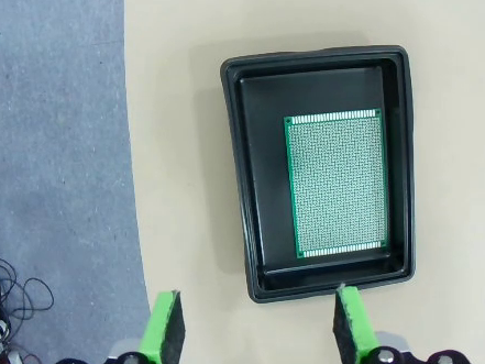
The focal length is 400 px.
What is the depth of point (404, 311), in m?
0.355
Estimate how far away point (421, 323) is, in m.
0.359
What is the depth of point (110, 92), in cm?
113.2
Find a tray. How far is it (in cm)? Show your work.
Pixel: (242, 169)
Opposite edges: (238, 181), (413, 159)
Apparent size = sqrt((413 - 238)**2 + (181 - 159)**2) = 176 px
Real size ~ 13.4 cm
Distance = focal length * real size / apparent size = 400 * 13.4 / 176 = 30.5 cm
